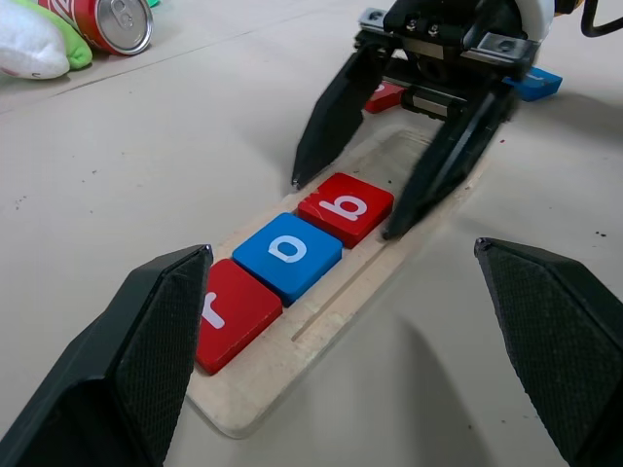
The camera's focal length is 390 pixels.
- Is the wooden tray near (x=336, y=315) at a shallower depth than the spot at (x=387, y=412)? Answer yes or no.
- No.
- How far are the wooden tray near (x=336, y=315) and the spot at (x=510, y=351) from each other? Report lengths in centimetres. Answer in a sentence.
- The segment joining the wooden tray near (x=336, y=315) and the spot at (x=510, y=351) has a length of 6.0 centimetres.
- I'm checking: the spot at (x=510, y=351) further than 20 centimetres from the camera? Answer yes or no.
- No.
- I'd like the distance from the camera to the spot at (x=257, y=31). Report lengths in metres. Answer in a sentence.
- In camera coordinates, the spot at (x=257, y=31) has a depth of 0.368 metres.
